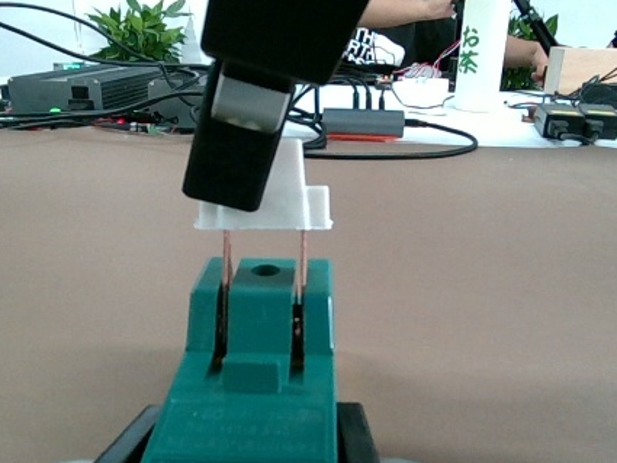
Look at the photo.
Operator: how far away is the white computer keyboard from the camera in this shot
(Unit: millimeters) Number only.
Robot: Not in this picture.
Operator: Is it the surface at (x=397, y=201) or the surface at (x=112, y=126) that's farther from the camera?
Robot: surface at (x=112, y=126)
Operator: Now determine: the white lever or the surface at (x=142, y=331), which is farther from the camera?
Robot: surface at (x=142, y=331)
Operator: Of the surface at (x=370, y=298) and the surface at (x=83, y=405), is the latter farther from the camera?
Robot: No.
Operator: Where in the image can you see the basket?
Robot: Basket not found.
